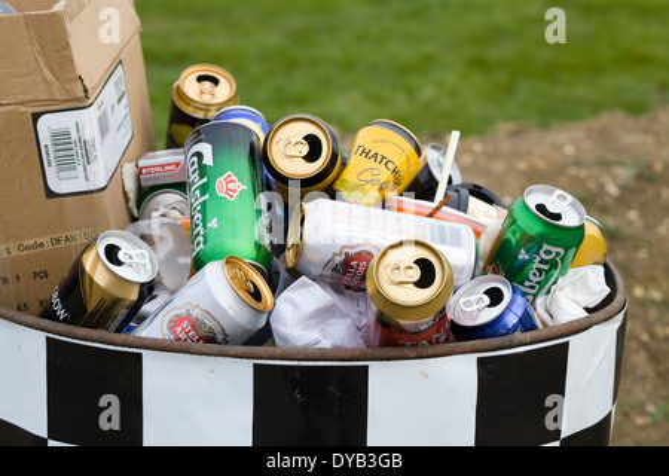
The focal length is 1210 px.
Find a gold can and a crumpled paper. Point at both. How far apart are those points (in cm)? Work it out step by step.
Gold can: pixel (104, 283), depth ≈ 99.5 cm
Crumpled paper: pixel (320, 316), depth ≈ 102.8 cm
Offset across the image ≈ 18.0 cm
Depth offset = 102.8 - 99.5 = 3.3 cm
Total distance = √(offset across the image² + depth offset²) = √(18.0² + 3.3²) = 18.3 cm
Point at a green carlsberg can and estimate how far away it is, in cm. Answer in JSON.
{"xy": [226, 195], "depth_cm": 106.9}
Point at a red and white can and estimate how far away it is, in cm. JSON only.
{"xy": [214, 307], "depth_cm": 97.8}
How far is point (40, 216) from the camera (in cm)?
108.6
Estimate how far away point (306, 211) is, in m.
1.033
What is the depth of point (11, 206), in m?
1.076
